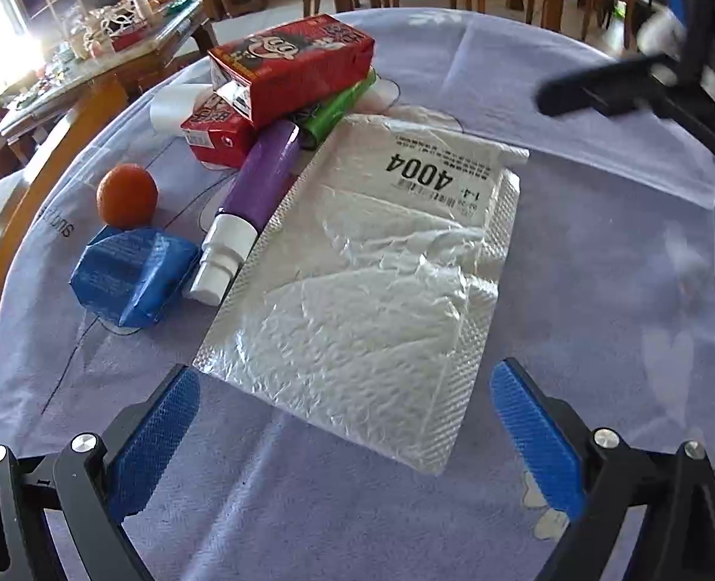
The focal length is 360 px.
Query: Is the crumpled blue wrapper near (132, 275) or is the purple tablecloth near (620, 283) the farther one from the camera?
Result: The crumpled blue wrapper.
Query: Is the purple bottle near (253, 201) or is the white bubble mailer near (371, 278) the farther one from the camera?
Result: The purple bottle.
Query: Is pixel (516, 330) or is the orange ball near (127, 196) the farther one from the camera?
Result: The orange ball near (127, 196).
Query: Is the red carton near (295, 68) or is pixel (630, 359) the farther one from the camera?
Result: The red carton near (295, 68).
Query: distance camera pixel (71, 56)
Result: 134.7 centimeters.
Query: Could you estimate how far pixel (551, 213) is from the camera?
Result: 14.9 centimeters.
